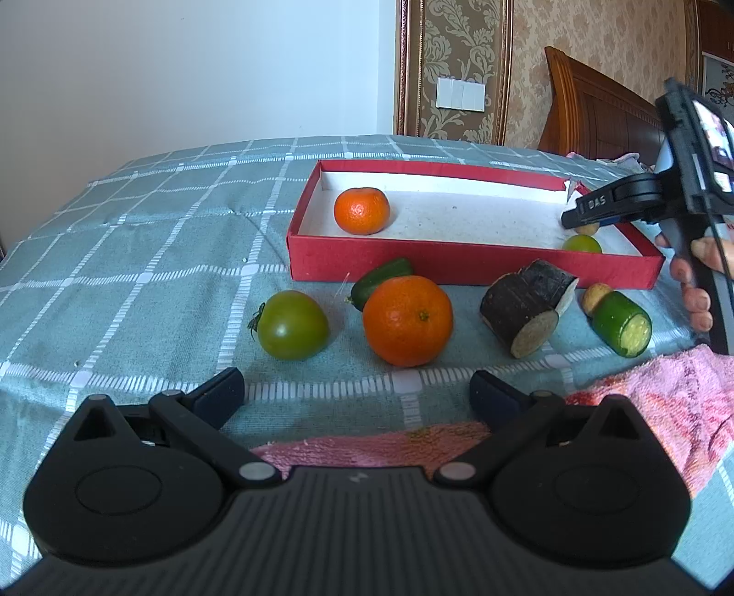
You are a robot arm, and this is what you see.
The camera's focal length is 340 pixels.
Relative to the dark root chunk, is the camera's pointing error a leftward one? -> yes
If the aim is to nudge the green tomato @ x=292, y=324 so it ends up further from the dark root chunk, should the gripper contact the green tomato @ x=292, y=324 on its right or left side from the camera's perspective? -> right
